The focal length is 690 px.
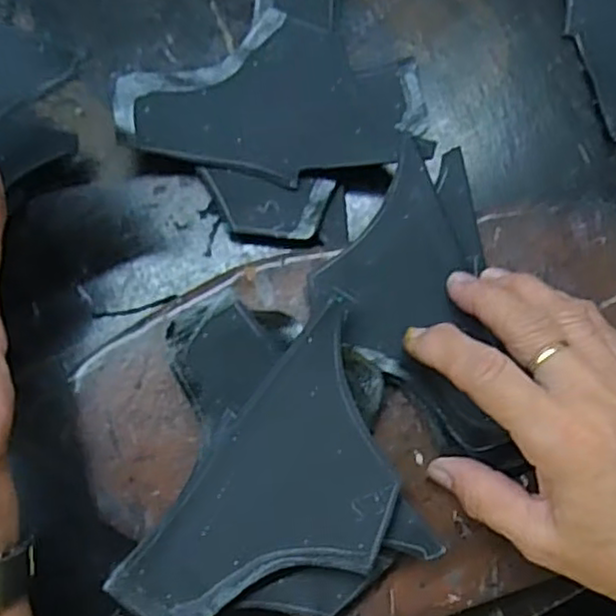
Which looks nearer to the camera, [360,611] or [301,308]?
[360,611]

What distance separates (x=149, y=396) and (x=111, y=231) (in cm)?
8.7

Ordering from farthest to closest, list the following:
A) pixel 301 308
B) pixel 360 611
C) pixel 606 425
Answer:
pixel 301 308
pixel 360 611
pixel 606 425

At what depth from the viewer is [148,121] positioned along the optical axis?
341mm

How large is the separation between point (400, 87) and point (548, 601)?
26.3 cm

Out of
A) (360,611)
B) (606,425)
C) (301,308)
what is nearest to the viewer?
(606,425)

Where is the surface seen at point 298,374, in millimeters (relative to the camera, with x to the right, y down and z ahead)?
(-3, 29, 293)

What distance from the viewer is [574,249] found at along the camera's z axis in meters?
0.33

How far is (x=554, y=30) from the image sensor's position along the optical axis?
375mm

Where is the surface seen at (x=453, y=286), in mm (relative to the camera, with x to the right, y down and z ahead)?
(65, -9, 305)

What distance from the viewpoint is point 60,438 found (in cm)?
32.6

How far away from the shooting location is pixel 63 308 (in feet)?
1.11

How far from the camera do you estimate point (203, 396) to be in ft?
0.97

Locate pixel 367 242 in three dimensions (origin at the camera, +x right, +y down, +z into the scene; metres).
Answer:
(0.028, -0.029, 0.318)

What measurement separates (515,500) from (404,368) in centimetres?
7.6

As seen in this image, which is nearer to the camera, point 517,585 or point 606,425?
point 606,425

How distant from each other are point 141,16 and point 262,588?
0.28 meters

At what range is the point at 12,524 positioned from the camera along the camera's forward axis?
263 millimetres

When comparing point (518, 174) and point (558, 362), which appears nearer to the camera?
point (558, 362)

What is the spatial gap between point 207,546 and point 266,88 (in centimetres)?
21.7

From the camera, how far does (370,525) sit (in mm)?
278

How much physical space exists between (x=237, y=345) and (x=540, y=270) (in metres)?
0.15

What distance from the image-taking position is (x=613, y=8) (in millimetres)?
374
